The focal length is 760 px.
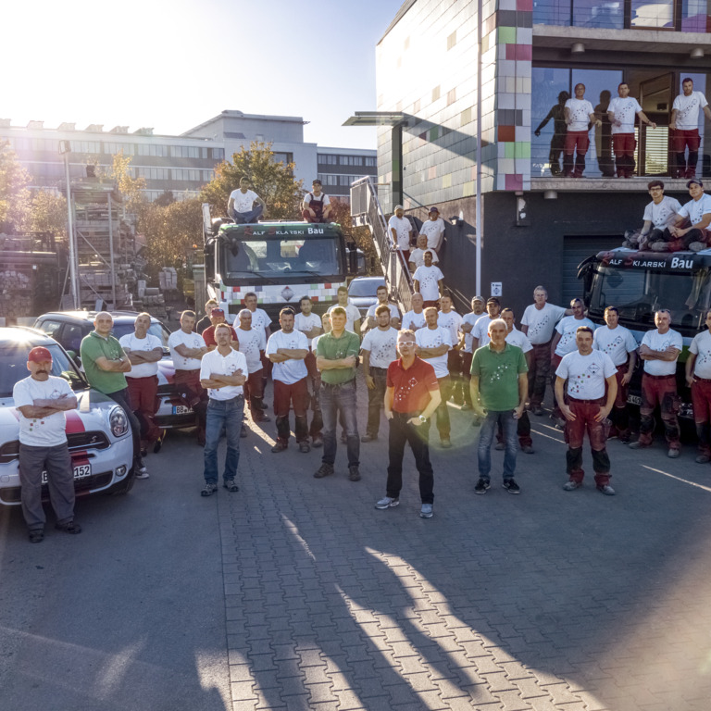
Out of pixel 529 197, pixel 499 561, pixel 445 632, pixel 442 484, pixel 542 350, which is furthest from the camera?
pixel 529 197

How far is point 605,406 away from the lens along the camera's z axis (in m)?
8.05

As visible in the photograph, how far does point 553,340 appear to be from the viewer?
11.3 m

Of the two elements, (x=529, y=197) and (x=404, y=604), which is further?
(x=529, y=197)

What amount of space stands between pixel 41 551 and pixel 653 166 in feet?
50.6

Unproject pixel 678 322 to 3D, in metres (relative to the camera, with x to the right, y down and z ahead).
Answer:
(4.33, -0.44, 10.16)

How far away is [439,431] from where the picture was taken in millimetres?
10328

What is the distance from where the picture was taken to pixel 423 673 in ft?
15.3

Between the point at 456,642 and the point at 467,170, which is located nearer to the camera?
the point at 456,642

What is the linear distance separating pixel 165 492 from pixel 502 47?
12084 millimetres

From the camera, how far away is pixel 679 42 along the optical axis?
55.4ft

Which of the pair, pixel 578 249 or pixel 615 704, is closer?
pixel 615 704

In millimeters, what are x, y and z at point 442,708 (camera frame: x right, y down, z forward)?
(496, 2004, 4301)

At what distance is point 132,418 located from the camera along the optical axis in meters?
8.42

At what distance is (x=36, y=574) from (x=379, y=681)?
3222 millimetres

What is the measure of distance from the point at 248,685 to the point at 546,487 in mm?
4827

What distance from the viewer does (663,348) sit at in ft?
31.4

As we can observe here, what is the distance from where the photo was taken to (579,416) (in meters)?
8.21

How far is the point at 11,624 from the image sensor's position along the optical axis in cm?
537

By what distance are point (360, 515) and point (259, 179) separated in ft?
109

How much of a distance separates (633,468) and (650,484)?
632 mm

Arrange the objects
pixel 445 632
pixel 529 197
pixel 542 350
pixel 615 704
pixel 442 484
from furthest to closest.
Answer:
pixel 529 197
pixel 542 350
pixel 442 484
pixel 445 632
pixel 615 704

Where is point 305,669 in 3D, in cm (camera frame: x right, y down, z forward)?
(-31, 195, 470)
